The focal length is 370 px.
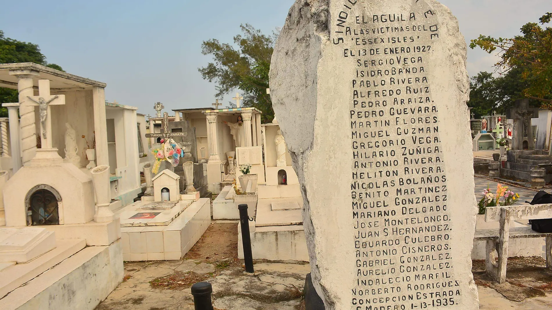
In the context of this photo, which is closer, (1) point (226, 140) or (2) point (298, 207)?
(2) point (298, 207)

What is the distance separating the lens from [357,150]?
2.74 m

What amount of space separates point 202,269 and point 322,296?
3899mm

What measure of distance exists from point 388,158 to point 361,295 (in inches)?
40.2

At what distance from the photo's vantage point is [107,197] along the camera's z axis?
555cm

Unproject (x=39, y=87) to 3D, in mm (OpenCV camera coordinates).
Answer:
(-3811, -1094, 6043)

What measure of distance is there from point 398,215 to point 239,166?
998 centimetres

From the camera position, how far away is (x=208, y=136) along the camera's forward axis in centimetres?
1739

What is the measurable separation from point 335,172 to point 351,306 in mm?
982

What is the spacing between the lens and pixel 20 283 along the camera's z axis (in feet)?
12.7

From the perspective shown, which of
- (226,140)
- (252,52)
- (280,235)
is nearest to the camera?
(280,235)

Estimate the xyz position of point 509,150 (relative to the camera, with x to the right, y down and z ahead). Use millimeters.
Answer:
(9986, -180, 16031)

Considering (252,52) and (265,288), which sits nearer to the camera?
(265,288)

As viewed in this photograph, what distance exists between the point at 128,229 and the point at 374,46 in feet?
19.4

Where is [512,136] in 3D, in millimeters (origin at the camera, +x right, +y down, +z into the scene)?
(10767, -838, 17031)

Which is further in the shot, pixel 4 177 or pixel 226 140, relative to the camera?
pixel 226 140

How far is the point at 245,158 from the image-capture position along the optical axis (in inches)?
520

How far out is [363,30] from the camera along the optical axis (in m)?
2.75

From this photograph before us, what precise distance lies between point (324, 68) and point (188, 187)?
29.9 feet

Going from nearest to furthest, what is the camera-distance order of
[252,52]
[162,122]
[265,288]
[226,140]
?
[265,288] → [162,122] → [226,140] → [252,52]

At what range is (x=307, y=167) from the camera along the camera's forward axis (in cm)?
271

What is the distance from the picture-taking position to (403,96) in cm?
278

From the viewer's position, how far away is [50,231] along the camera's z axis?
493 centimetres
